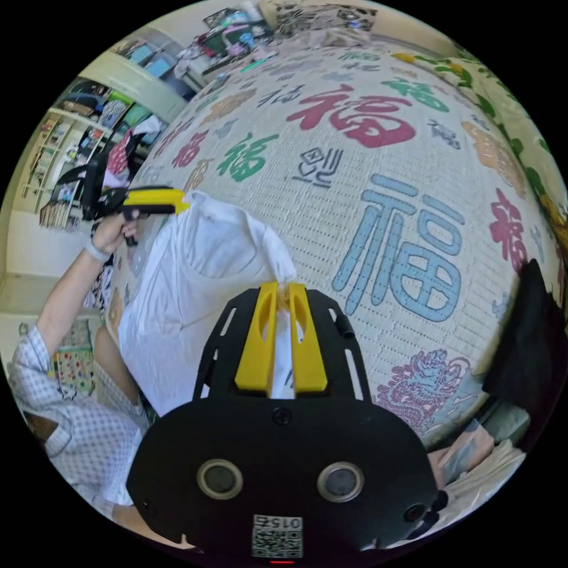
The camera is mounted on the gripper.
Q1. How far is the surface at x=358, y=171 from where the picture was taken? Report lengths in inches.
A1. 6.3 in

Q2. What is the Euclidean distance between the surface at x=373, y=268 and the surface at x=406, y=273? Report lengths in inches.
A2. 1.4 in

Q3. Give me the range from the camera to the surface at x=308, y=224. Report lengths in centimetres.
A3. 18.1 cm

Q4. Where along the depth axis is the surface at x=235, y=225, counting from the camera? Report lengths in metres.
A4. 0.208 m

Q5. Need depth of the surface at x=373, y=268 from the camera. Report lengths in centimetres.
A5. 15.6 cm

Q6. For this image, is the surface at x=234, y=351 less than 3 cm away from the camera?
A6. no

